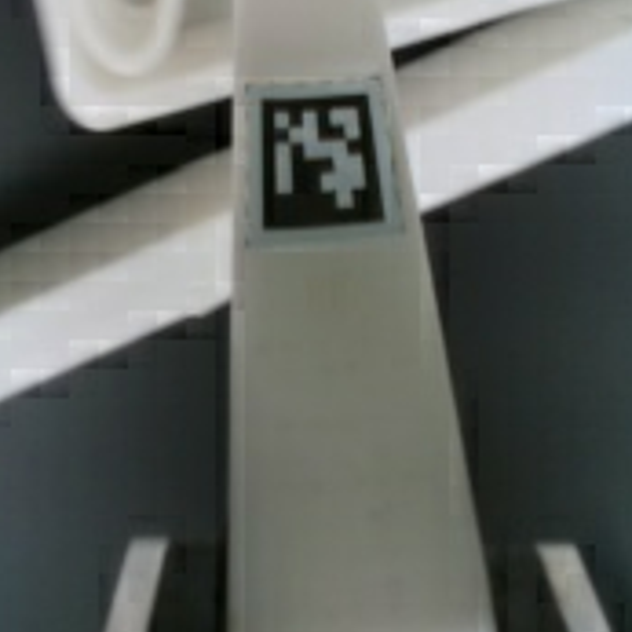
[request] From this vantage point, how far off is the spot at pixel [579, 89], in millimeters? Number only.
[reply] 204
[request] From this vantage point, how far off is the spot at pixel [5, 597], in millimeters? Number only.
[reply] 300
[request] From this vantage point, how far off is the spot at pixel [582, 473], in millimeters? Number only.
[reply] 313
[request] From this vantage point, how far off is the spot at pixel [206, 27], in millimeters? Number only.
[reply] 207
[request] From this vantage point, how far off is the spot at pixel [63, 126], in millimeters? Number only.
[reply] 220
